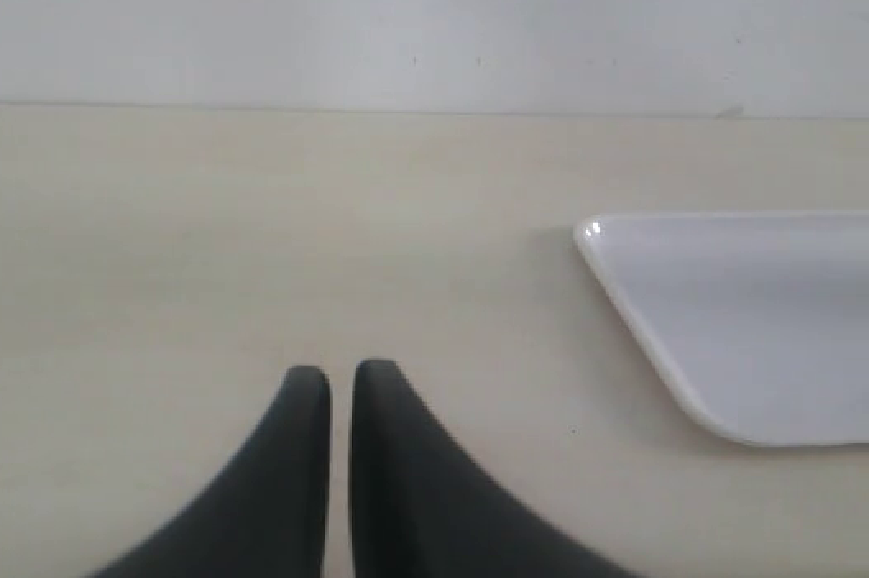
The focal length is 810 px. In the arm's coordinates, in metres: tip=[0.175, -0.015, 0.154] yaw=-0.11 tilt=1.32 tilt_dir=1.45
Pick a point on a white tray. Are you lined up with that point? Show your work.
White tray: at (746, 304)
Going straight down, the gripper lands: below the image
Offset right in the image ≈ 0.234 m
Offset up in the image ≈ 0.273 m
Image right, in the arm's axes = (cos(yaw), sin(yaw)) = (cos(-0.11), sin(-0.11)) = (0.994, -0.110)
Image up, in the arm's axes = (-sin(yaw), cos(yaw)) = (0.110, 0.994)
Move = offset right * image right + offset up * image up = 0.234 * (0.994, -0.110) + 0.273 * (0.110, 0.994) = (0.263, 0.246) m
Target = tip + move = (0.175, -0.015) + (0.263, 0.246) = (0.438, 0.231) m
Distance to move = sqrt(0.263^2 + 0.246^2) = 0.360 m
Lined up (within 0.02 m)? 0.360 >= 0.02, so no
